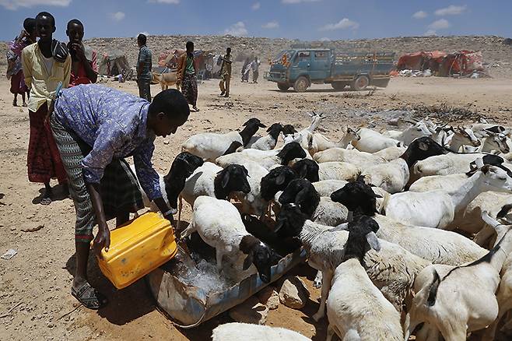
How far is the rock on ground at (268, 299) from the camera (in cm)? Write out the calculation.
Opposite edges: (262, 289), (277, 308)
Actual size: about 24.8 cm
Size in pixels = sqrt((277 - 262)^2 + (308 - 289)^2) = 24 px
Focal length: about 390 px
Depth = focal length * actual size / size in pixels = 390 * 24.8 / 24 = 403.0 cm
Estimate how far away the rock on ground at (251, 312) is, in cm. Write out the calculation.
Opposite edges: (229, 311), (269, 311)
Actual size: about 38.0 cm
Size in pixels = 269 - 229 = 40 px
Depth = focal length * actual size / size in pixels = 390 * 38.0 / 40 = 370.5 cm
